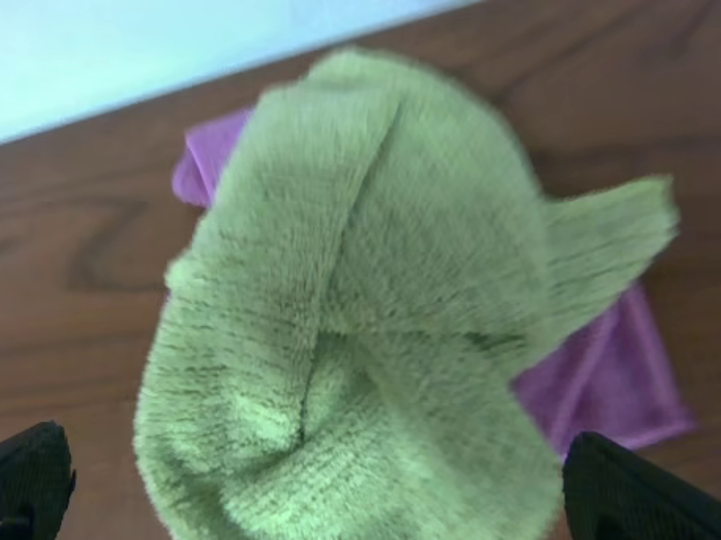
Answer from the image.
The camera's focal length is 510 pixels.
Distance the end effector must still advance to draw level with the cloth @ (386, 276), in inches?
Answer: The approach depth from the fingertips to the cloth @ (386, 276) is about 3 in.
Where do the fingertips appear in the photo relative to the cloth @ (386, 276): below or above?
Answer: The fingertips appear below the cloth @ (386, 276) in the photo.
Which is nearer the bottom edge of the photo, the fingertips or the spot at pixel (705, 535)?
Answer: The spot at pixel (705, 535) is closer to the bottom edge than the fingertips.
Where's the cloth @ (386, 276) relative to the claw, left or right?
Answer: To grasp the cloth @ (386, 276), the jaws have to slide right.
